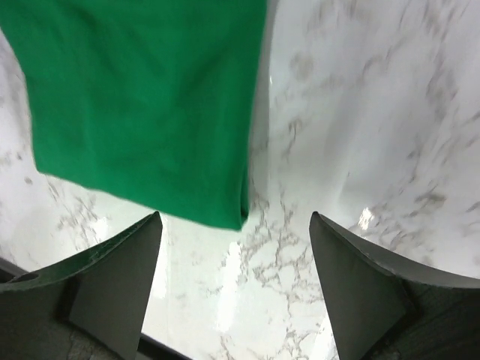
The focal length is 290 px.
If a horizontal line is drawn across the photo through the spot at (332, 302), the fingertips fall above it.
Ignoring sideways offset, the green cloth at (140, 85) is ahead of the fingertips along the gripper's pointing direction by 2.7 inches.
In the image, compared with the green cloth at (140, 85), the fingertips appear lower.
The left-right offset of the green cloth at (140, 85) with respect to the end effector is 2.1 inches left.
